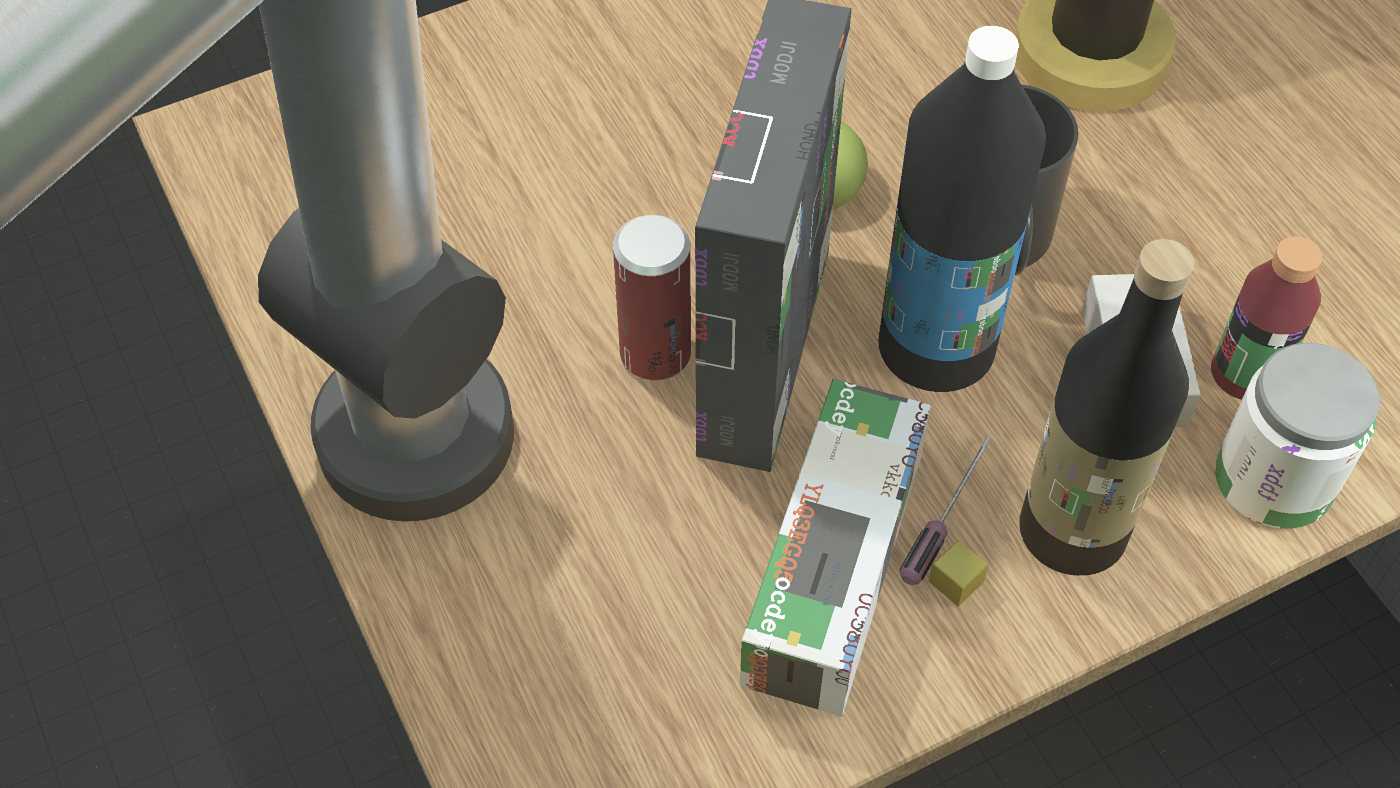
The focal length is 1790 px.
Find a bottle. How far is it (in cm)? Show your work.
Location: (1268, 313)
Edge pixels: (1236, 301), (1305, 334)
Size in pixels = sqrt((1305 - 1236)^2 + (334 - 301)^2) = 76 px
Actual size: about 5.2 cm
Depth = focal length * actual size / size in pixels = 1790 * 5.2 / 76 = 122.5 cm
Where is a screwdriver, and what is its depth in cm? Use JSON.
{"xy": [932, 537], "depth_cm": 122.4}
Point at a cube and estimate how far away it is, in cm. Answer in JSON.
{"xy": [958, 573], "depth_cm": 119.7}
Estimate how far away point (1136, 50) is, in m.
1.46
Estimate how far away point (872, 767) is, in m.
1.15
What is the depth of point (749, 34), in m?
1.52
